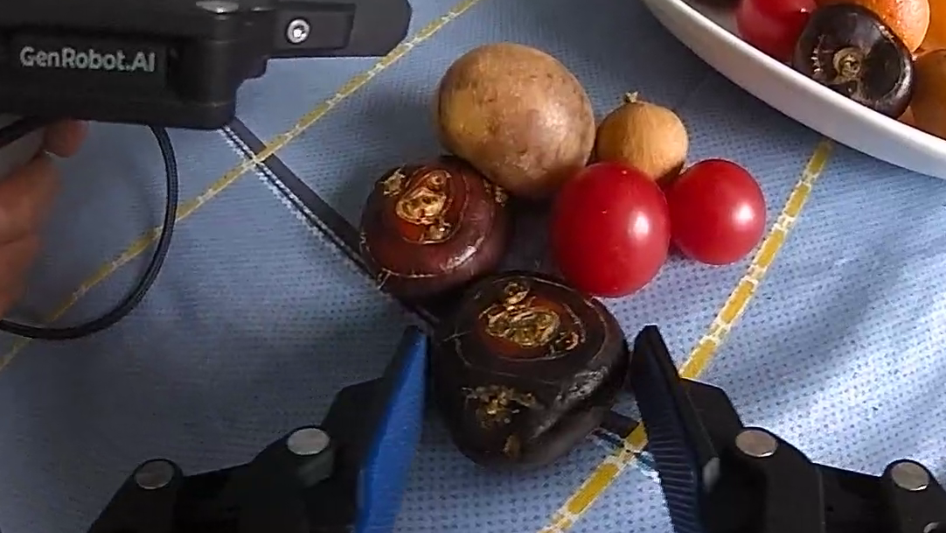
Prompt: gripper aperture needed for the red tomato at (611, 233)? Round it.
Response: 1 inch

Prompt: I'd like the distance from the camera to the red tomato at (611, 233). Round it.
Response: 5 inches

